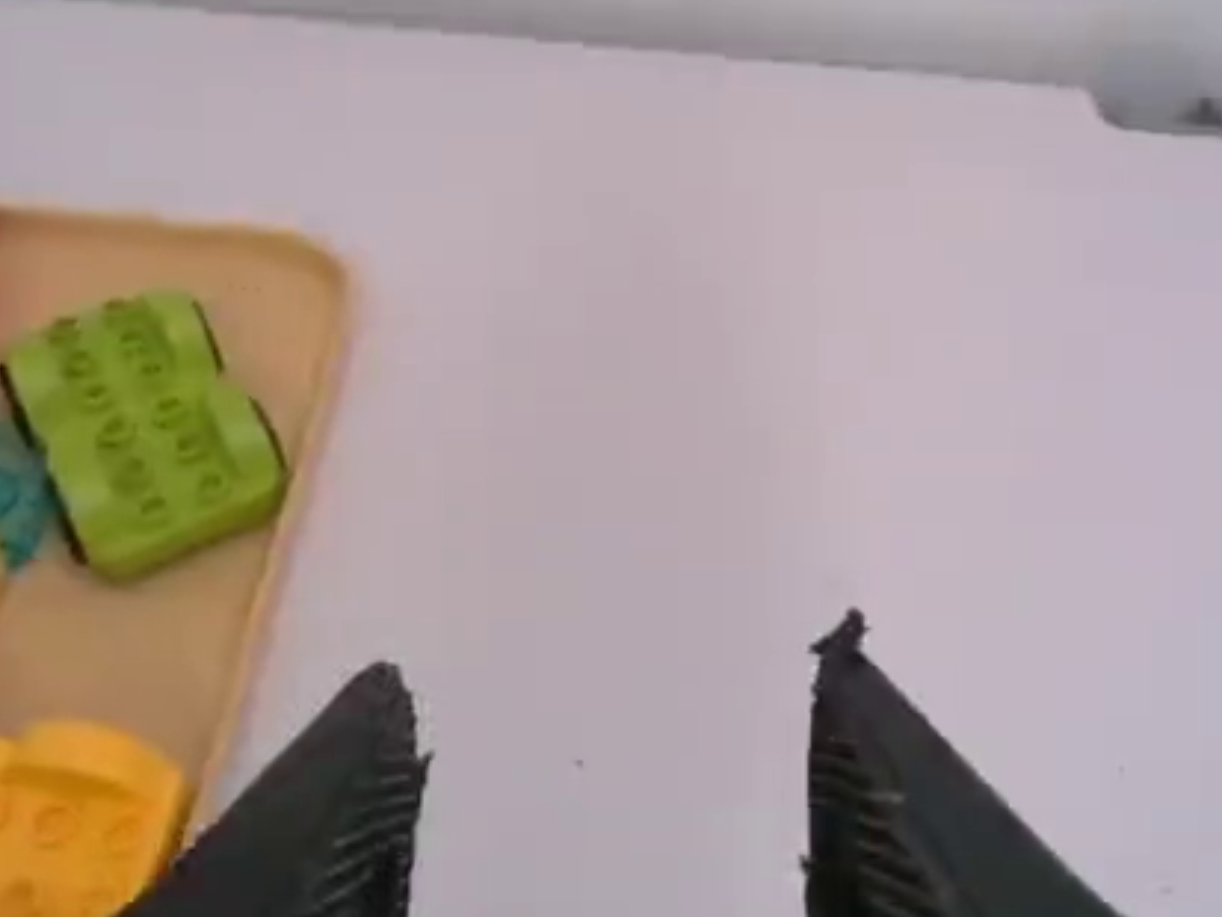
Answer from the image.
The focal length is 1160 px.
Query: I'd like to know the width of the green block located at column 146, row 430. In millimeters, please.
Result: Just about 56 mm.
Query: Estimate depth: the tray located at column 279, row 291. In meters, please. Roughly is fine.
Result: Depth: 0.41 m.
